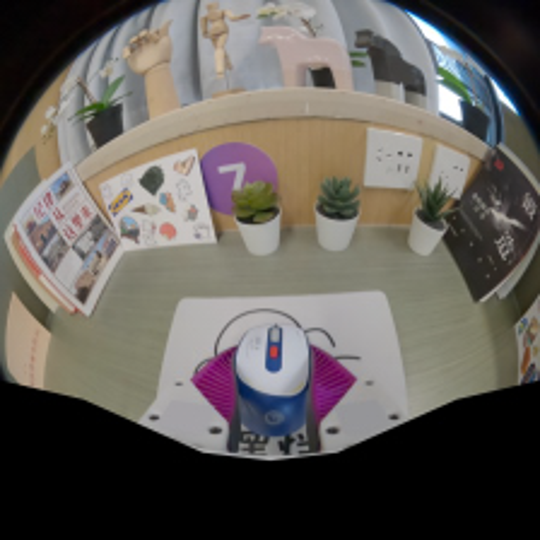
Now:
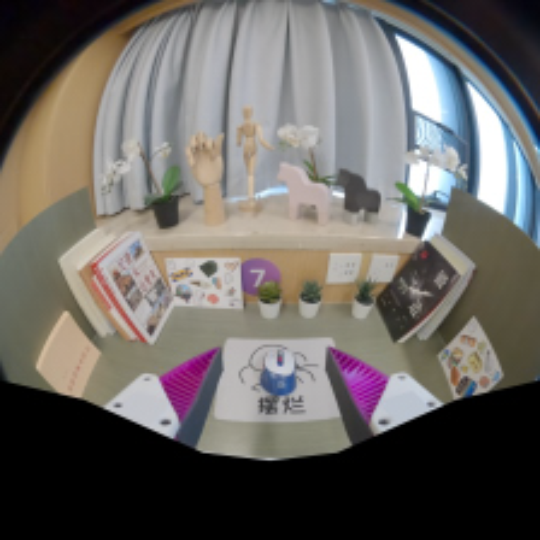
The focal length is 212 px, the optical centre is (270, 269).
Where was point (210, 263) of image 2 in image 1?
[153, 172]
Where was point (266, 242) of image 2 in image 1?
[239, 108]
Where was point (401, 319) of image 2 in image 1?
[485, 261]
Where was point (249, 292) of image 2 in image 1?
[222, 210]
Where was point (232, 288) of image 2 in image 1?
[192, 206]
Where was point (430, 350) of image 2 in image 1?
[508, 318]
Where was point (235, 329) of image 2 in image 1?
[198, 279]
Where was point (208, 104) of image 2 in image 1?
out of view
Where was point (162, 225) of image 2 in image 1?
[99, 143]
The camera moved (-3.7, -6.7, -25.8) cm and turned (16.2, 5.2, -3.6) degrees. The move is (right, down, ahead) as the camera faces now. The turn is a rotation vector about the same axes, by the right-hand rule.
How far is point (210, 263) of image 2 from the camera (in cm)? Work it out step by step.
In image 1: (153, 172)
Lens distortion: too large to triangulate
Estimated depth ~ 52.4 cm
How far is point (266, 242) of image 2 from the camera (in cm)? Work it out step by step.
In image 1: (239, 108)
Lens distortion: too large to triangulate
Estimated depth ~ 49.2 cm
